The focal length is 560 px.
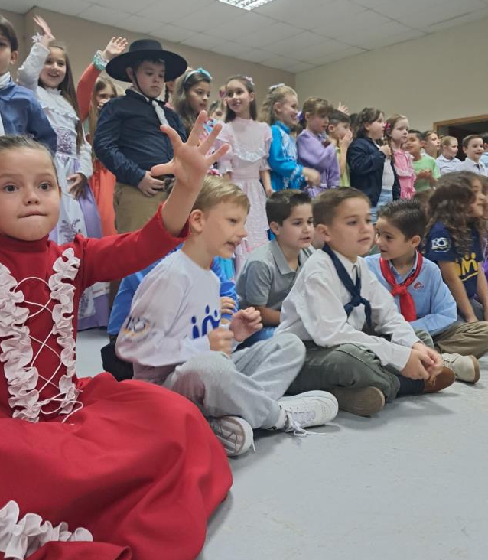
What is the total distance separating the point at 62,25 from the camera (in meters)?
6.11

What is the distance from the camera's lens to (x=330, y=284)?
1.77 m

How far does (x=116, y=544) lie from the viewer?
86cm

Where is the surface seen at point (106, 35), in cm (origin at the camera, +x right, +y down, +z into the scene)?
(-160, -285, 652)

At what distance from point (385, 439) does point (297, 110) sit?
2.64m

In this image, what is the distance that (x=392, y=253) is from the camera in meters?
2.28

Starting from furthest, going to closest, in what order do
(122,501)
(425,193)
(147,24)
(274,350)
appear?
(147,24), (425,193), (274,350), (122,501)

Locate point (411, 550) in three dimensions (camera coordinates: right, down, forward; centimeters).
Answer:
(28, 46, 93)

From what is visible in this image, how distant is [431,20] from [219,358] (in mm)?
6799

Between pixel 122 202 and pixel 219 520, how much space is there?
186 centimetres

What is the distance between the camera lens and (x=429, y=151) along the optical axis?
18.7 ft

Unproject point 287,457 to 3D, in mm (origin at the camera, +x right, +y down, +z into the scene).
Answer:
(104, 428, 1333)

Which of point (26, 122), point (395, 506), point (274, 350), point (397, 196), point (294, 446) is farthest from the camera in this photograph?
point (397, 196)

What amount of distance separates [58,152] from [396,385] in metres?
2.05

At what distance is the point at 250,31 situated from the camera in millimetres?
7046

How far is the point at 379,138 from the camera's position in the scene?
4.09m

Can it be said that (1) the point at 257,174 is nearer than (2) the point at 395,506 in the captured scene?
No

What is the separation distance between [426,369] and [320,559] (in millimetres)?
939

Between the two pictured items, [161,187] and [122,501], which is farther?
[161,187]

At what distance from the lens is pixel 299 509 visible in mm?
1072

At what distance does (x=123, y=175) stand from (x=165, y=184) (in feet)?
0.73

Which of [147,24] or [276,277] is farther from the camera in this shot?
[147,24]

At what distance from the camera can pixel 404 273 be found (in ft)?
7.57
